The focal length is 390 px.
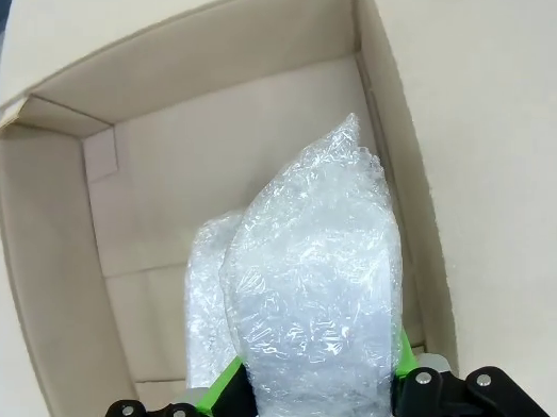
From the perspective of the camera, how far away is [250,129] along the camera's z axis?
27.7cm

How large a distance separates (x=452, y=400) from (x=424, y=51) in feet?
0.461

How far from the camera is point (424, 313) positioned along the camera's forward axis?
230mm

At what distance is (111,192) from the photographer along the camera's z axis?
0.302 metres

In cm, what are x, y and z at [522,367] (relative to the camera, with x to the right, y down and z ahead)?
(11.4, 7.3, 14.4)

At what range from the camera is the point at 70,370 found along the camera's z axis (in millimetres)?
238

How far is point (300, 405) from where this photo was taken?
11.9 centimetres

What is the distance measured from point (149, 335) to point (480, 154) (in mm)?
276

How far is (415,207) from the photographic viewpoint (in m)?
0.195

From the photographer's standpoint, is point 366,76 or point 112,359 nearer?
point 366,76

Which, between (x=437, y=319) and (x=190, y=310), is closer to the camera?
(x=437, y=319)

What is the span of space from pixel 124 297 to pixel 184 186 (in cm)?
10.9

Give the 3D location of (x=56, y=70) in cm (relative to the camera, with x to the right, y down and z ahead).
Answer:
(-13.5, -8.5, 19.8)

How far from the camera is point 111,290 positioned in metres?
0.304

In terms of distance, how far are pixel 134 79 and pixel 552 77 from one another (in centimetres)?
24.0

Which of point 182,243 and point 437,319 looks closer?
point 437,319

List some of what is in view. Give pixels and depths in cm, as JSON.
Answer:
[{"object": "wrapped clock", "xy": [314, 277], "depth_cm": 11.2}, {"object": "box", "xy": [219, 128], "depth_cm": 28.2}]

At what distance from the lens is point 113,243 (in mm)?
302
